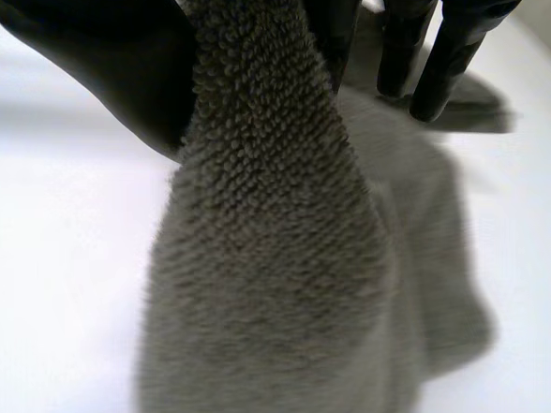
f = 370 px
The distance from the camera to the spot at pixel 512,35 exceeds that to the spot at pixel 87,98 by 13.5 inches.
From where the picture was taken, the spot at pixel 68,203 is about 10.8 inches away.
The difference in camera distance, the spot at pixel 510,203 minus the spot at pixel 88,196, is 3.7 inches.
Measured point to point, the spot at pixel 512,35 and the spot at pixel 510,203 are 19.1 inches apart.
The spot at pixel 100,183 appears at a camera distance of 11.4 inches.
